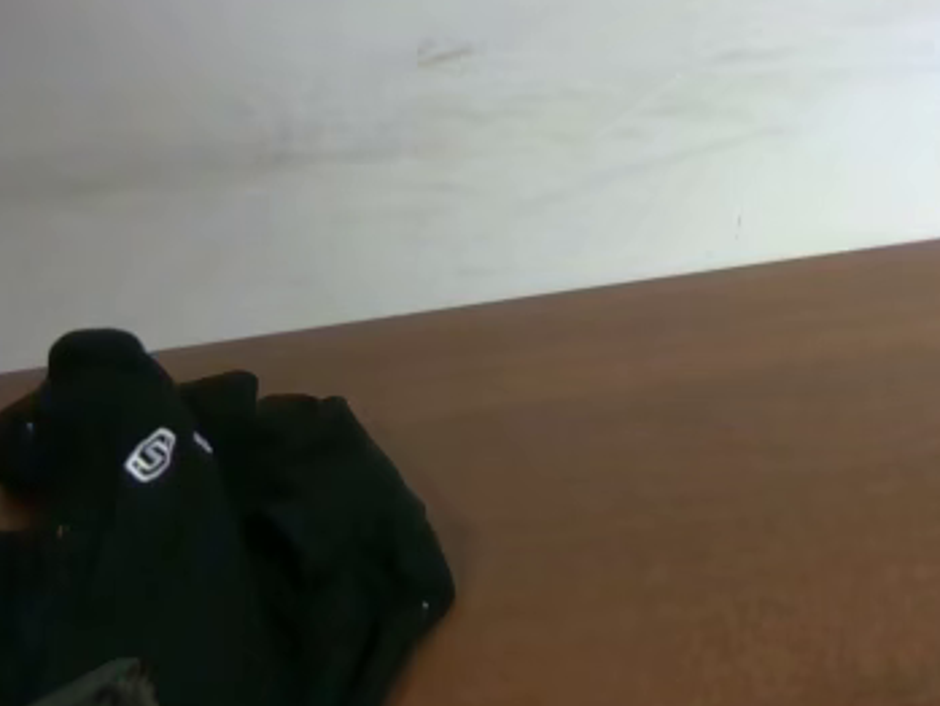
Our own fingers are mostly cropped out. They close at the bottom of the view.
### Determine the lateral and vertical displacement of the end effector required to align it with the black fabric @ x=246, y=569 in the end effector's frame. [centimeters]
13.0 centimeters left and 13.2 centimeters down

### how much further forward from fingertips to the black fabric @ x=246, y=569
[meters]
0.194 meters

